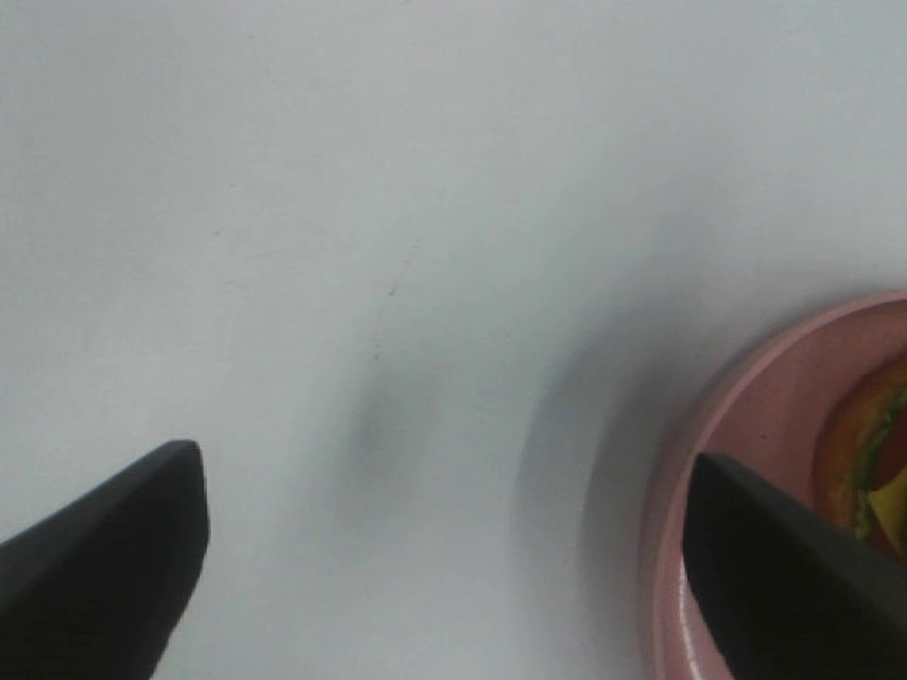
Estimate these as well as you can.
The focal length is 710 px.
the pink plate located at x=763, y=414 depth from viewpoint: 231 mm
